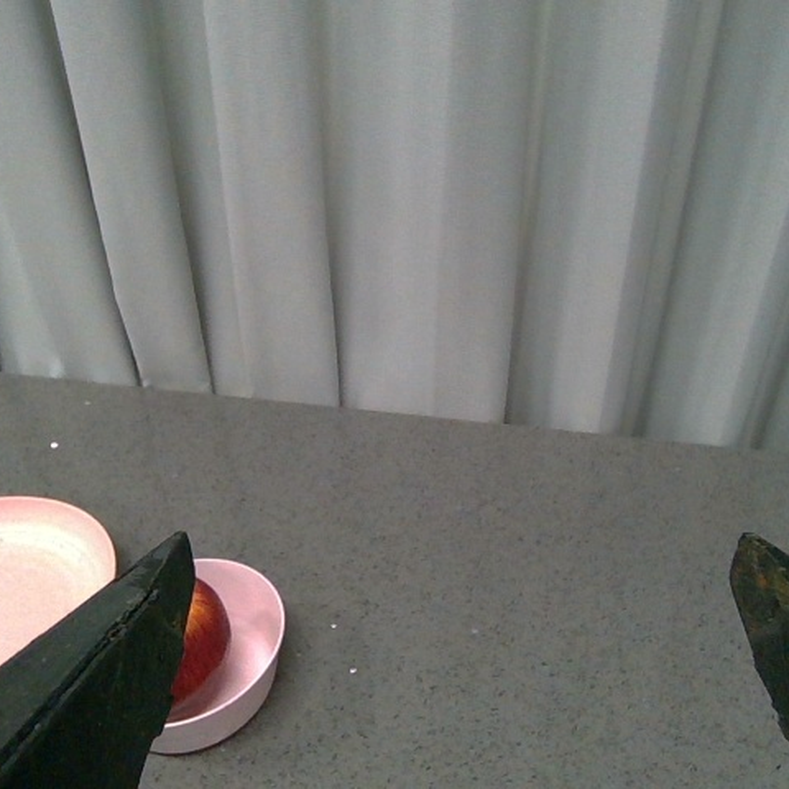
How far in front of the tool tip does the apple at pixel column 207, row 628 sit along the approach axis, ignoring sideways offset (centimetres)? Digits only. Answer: 18.1
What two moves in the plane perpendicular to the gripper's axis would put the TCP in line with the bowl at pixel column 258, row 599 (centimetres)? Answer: 10.0 to the left / 25.9 down
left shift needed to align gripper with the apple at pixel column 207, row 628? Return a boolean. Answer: True
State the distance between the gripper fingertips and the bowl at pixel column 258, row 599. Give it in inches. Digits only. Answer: 14.2
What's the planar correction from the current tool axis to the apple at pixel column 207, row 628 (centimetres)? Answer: 11.6 to the left / 22.8 down
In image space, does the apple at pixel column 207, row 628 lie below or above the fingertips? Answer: Below
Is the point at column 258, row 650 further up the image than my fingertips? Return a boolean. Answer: False
